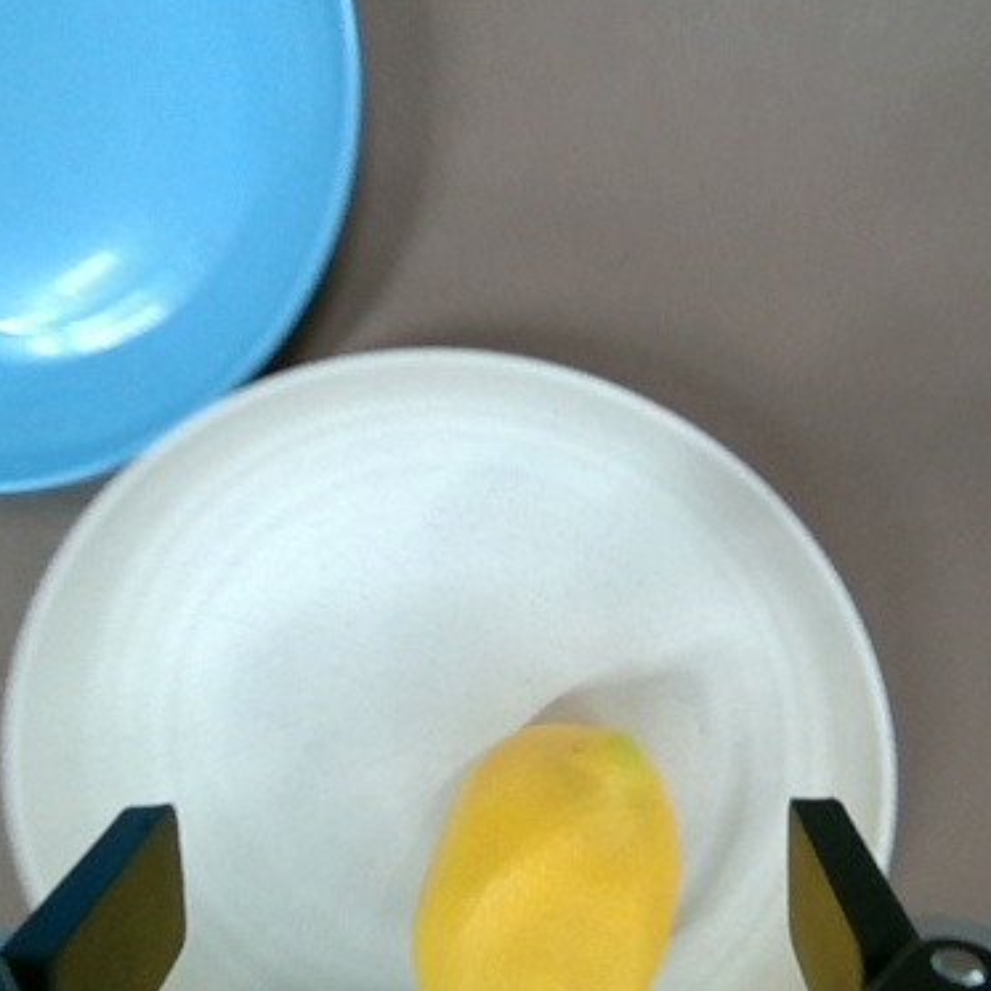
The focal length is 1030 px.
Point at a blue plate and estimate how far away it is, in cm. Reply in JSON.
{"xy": [30, 49], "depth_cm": 24.7}
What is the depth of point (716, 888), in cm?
25.7
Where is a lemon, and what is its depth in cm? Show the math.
Location: (551, 886)
Edge pixels: (429, 870), (671, 931)
Span in the image = √((671 - 429)² + (931 - 870)²) = 250 px
Actual span ≈ 5.4 cm
Distance from the camera = focal length × actual span / span in the image = 1030 × 5.4 / 250 = 22.2 cm
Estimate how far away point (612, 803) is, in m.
0.216
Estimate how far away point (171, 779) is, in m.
0.260
